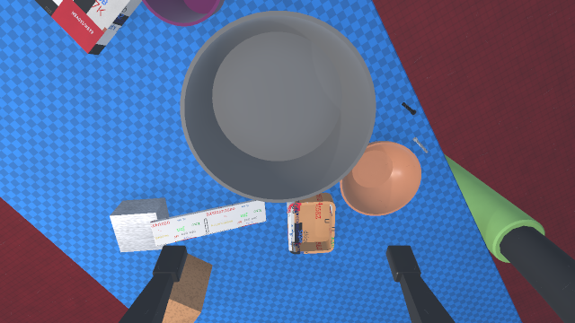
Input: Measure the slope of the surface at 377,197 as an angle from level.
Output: 52°.
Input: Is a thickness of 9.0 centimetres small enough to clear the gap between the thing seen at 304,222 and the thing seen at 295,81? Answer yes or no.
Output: No.
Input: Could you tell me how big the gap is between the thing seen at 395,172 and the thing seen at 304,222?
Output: 2.1 centimetres.
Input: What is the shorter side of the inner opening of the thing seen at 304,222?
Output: 6.4 centimetres.
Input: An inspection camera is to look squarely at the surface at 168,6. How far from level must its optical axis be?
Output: 7°.
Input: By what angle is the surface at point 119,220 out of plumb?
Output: 88°.
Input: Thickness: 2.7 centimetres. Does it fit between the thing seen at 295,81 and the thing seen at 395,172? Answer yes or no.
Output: No.
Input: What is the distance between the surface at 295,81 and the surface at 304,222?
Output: 23.0 centimetres.
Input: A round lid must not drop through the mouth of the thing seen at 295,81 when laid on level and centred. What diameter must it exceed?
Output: 21.4 centimetres.
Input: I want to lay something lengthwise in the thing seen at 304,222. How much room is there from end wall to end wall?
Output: 8.7 centimetres.
